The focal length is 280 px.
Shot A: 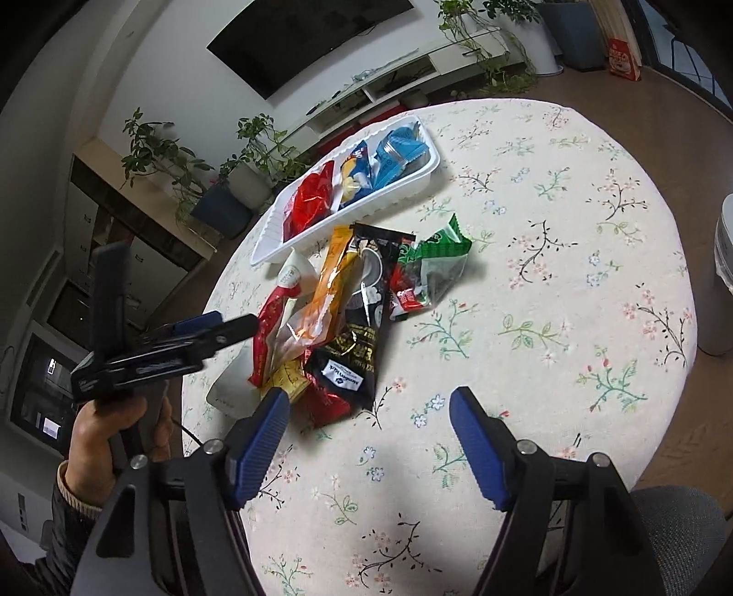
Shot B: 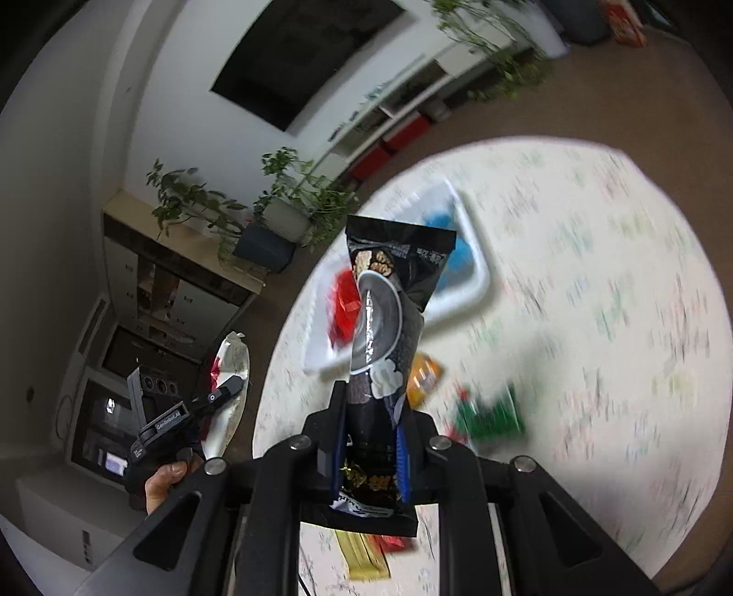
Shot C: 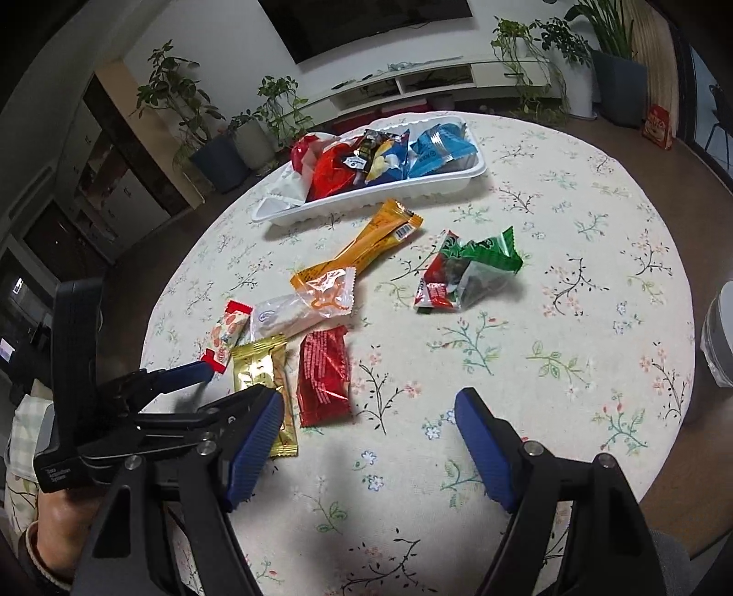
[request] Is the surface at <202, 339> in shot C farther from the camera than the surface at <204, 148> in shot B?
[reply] No.
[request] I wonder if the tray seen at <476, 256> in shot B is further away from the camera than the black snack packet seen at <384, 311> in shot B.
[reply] Yes.
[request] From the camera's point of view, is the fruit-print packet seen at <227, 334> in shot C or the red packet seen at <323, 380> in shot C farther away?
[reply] The fruit-print packet.
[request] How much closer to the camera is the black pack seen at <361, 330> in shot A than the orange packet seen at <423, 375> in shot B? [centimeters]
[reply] 7.3 centimeters.
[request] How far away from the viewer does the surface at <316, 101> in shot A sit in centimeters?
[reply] 163.6 centimeters.
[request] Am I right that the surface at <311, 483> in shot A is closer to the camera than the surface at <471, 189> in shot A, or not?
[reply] Yes.
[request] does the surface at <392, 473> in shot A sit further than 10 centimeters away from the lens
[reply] Yes.
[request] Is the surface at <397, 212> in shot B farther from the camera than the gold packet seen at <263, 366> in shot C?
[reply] Yes.
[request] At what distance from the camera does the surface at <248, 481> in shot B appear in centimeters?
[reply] 6.4 centimeters.
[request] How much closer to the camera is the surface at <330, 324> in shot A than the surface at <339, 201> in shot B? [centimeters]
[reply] 177.2 centimeters.
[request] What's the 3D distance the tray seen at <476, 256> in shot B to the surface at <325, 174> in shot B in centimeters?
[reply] 196.3 centimeters.
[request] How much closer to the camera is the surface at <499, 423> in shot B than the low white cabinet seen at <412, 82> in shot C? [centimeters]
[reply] 125.1 centimeters.
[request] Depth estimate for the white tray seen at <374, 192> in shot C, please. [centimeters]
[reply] 25.7 centimeters.
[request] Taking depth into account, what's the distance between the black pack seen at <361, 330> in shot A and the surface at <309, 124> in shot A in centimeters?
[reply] 204.8 centimeters.
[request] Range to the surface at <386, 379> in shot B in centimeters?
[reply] 9.7 centimeters.
